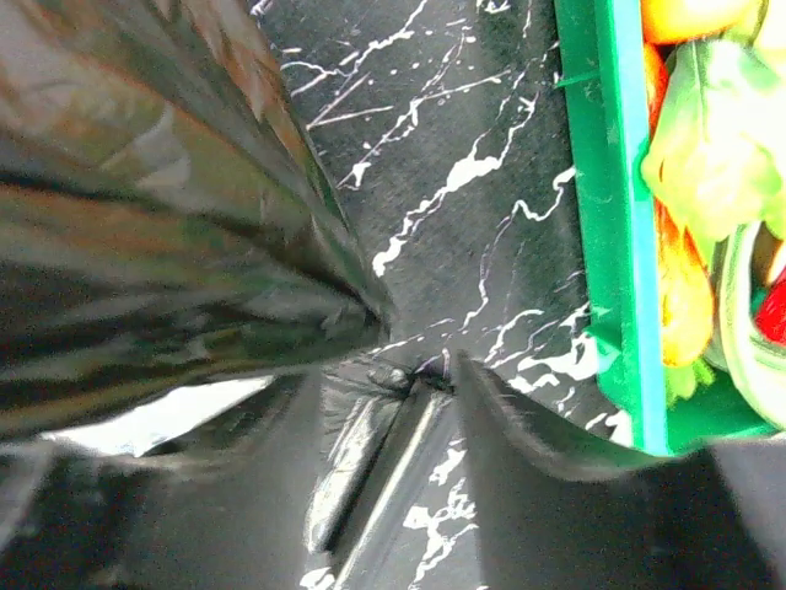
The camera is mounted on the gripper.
Would pulling the green leaf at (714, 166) to the left bring it closer to the centre of the photo?
yes
If you faced the camera, which of your ears, right or left, would be farther from the green leaf?
right
